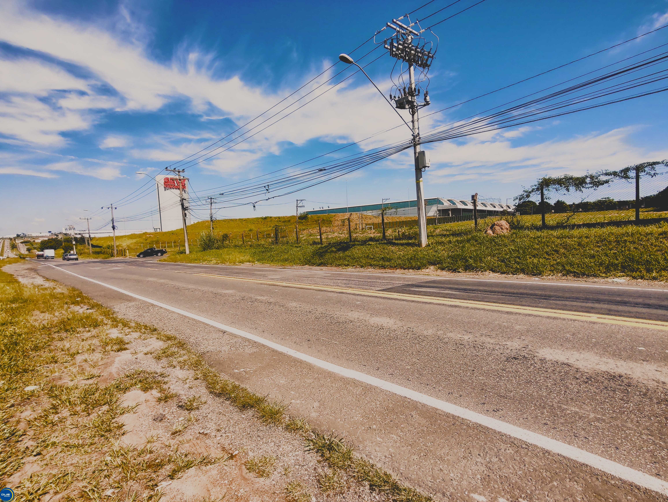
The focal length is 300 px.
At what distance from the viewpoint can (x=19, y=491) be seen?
1.84m

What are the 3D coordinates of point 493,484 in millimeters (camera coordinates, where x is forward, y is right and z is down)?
(1806, 967, 1420)

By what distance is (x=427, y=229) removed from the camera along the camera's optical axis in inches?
761

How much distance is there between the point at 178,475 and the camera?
1.97 m

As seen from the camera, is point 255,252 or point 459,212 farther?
point 459,212

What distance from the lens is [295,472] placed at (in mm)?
1968

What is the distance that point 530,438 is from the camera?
2.16 metres

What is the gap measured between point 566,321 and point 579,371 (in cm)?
173

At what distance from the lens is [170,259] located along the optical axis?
106 ft

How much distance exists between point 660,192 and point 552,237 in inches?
261

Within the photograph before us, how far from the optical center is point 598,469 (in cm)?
184

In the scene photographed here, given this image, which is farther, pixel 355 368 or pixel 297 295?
pixel 297 295

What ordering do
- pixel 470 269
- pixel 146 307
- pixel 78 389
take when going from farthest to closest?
pixel 470 269, pixel 146 307, pixel 78 389

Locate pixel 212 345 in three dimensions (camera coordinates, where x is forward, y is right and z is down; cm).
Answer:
(451, -184, 143)

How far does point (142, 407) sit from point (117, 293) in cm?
923

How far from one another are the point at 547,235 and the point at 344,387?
10.8 m

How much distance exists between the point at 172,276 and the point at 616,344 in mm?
15817

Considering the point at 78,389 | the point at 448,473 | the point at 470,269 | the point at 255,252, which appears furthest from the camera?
the point at 255,252

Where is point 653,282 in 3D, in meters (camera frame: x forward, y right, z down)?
(6.69, 7.19, 0.71)

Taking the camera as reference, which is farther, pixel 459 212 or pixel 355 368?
pixel 459 212

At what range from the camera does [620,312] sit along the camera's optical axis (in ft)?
15.5

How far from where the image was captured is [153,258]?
125 feet

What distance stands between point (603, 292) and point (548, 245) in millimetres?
4048
